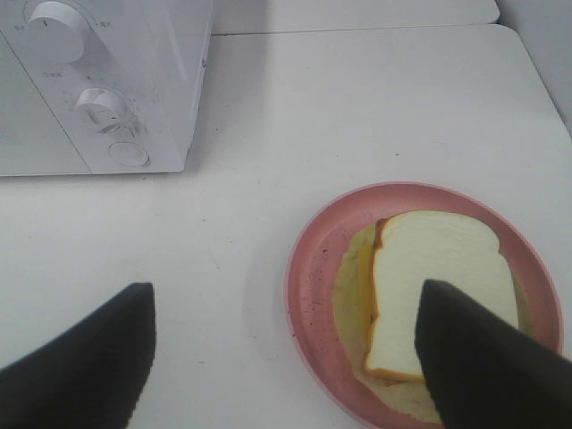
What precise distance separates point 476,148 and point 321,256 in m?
0.21

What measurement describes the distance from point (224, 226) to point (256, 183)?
58 millimetres

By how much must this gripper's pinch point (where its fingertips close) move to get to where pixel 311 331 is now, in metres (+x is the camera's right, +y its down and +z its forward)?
(0.020, 0.075, 0.234)

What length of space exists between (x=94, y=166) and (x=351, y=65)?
0.32m

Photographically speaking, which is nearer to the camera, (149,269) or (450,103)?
(149,269)

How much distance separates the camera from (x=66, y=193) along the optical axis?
456 mm

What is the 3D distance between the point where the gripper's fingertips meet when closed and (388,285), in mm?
223

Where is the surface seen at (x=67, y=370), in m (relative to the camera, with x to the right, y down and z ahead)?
(-0.037, 0.029, 0.075)

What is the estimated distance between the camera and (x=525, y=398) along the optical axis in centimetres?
7.3

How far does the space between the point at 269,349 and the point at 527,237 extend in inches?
9.88

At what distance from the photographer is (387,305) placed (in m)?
0.32

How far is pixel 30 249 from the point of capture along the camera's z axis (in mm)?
420

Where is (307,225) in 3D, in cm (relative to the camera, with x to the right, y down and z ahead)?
(1.9, 2.4, 38.0)

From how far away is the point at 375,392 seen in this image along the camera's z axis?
1.033ft

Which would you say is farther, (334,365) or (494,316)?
(334,365)

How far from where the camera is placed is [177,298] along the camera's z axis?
38.3 centimetres

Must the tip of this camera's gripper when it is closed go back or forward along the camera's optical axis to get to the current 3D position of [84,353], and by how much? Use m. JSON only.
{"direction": "back", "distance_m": 0.039}

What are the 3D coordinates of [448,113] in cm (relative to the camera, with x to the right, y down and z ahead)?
(18.1, -9.3, 50.0)

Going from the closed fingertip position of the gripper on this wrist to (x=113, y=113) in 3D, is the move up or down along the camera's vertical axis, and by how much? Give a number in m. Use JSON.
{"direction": "up", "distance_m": 0.098}

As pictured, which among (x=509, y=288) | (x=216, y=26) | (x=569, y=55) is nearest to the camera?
(x=509, y=288)

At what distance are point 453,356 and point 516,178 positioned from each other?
1.303ft

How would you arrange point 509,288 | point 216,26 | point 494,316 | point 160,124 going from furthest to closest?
point 216,26 > point 160,124 > point 509,288 > point 494,316

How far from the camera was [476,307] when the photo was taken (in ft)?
0.33

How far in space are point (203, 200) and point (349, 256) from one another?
0.16 metres

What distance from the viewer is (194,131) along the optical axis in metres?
0.50

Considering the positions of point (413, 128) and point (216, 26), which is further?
point (216, 26)

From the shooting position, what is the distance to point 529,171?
0.45m
